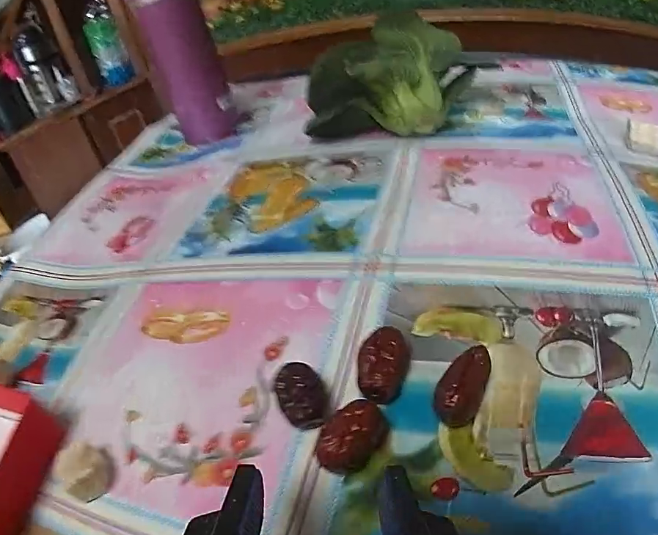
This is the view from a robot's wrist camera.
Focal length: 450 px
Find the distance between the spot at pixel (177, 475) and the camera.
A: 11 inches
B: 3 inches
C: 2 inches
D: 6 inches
D

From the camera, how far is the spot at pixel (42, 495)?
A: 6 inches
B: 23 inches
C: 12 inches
A

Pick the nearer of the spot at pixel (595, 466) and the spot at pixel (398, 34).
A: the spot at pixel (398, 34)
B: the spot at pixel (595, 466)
B

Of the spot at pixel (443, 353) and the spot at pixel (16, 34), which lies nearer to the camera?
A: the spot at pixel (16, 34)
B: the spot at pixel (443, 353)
B

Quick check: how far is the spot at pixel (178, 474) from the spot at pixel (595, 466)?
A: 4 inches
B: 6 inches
B

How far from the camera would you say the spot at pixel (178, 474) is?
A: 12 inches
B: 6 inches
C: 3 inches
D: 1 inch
B

